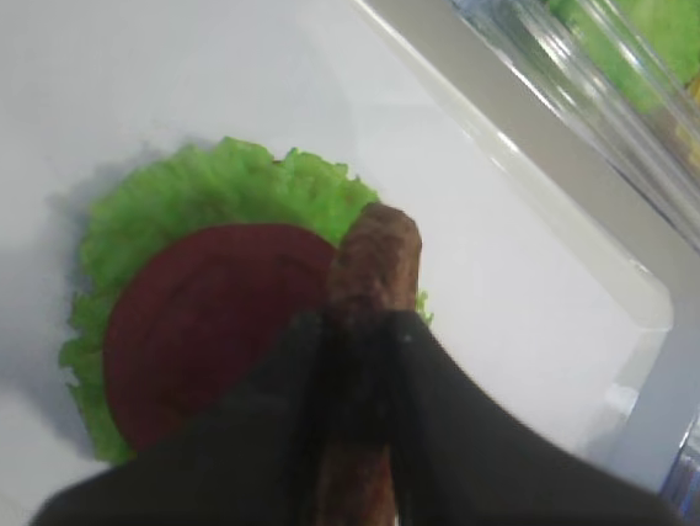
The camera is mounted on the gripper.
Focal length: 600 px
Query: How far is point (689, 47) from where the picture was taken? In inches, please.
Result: 10.0 inches.
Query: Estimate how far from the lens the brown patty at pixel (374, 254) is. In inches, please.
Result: 5.0 inches.
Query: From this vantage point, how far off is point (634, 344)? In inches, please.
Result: 11.4 inches.
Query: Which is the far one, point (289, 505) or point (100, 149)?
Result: Point (100, 149).
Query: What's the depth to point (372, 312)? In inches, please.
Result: 4.5 inches.
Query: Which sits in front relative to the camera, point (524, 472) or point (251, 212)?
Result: Point (524, 472).
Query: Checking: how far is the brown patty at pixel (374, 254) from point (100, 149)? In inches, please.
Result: 4.6 inches.
